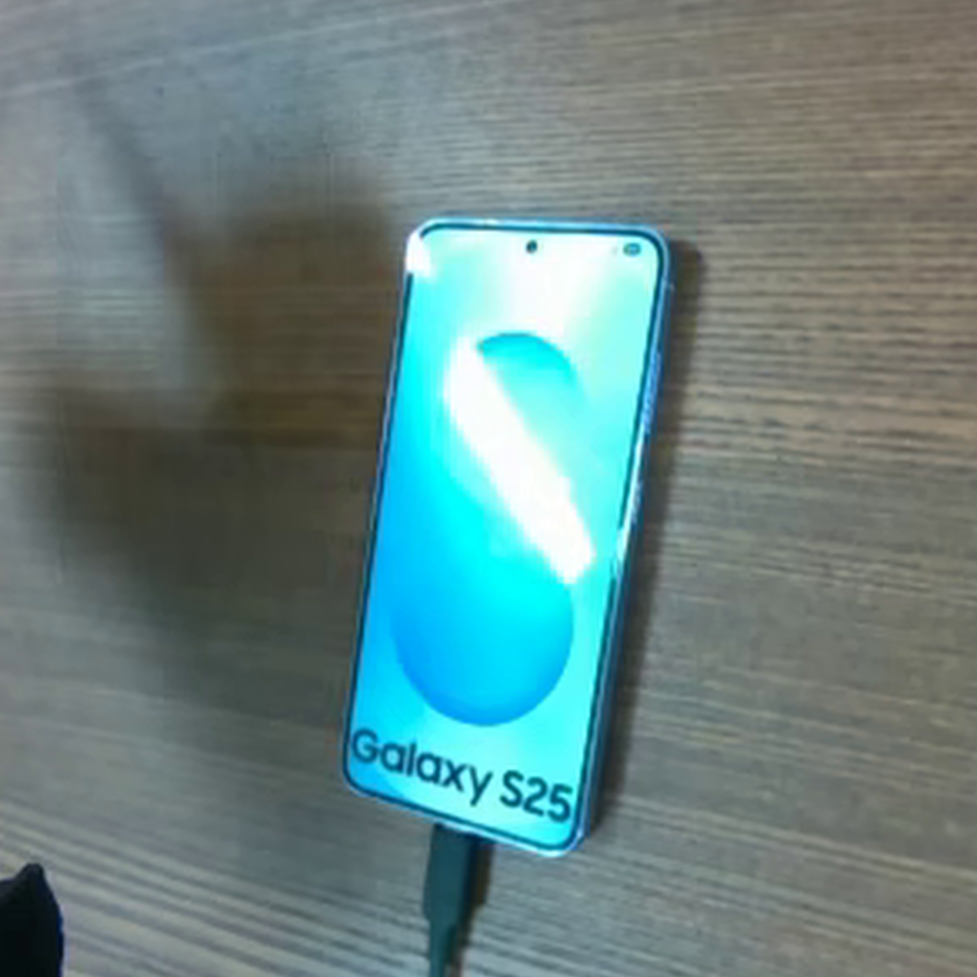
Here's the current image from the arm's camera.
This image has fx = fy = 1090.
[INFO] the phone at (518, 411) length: 5.8 inches.
